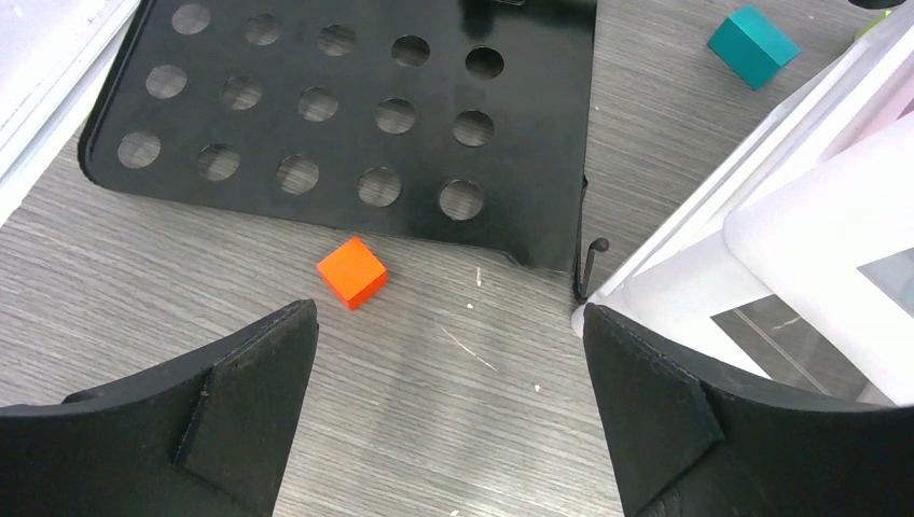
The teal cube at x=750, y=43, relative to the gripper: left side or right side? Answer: Right, I think.
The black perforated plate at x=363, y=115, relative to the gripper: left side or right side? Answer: Left, I think.
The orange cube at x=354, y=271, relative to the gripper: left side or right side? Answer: Left, I think.
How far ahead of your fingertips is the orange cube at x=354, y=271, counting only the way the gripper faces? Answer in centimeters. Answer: 5.9 cm from the fingertips.
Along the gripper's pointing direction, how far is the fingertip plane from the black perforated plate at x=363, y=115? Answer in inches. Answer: About 6.4 in along the axis.
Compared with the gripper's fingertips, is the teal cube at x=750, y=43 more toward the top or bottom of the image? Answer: The teal cube at x=750, y=43 is closer to the top edge than the gripper's fingertips.
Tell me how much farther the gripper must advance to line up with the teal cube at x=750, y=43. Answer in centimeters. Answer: Roughly 23.1 cm ahead of the tips.
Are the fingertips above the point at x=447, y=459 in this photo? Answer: Yes.
